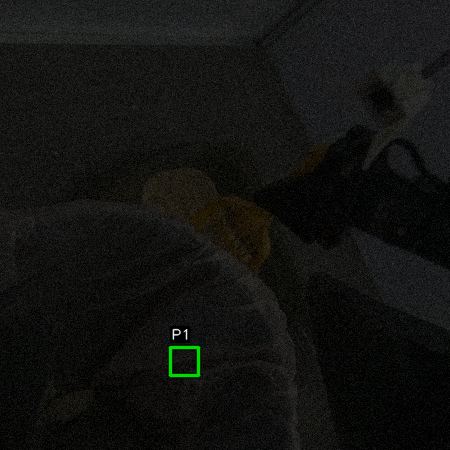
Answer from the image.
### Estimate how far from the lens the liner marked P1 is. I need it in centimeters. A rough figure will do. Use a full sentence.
The liner marked P1 has a depth from the camera of 28 centimetres.

